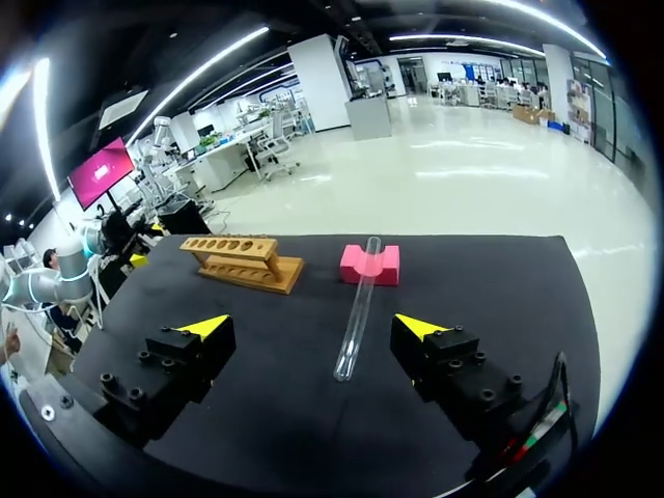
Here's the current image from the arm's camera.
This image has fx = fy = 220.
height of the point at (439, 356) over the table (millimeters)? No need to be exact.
Around 171 millimeters.
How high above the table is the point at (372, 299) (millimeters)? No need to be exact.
Around 0 millimeters.
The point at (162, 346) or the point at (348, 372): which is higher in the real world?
The point at (162, 346).
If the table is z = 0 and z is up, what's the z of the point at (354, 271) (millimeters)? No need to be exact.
Around 29 millimeters.
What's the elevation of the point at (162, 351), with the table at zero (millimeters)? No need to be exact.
Around 200 millimeters.
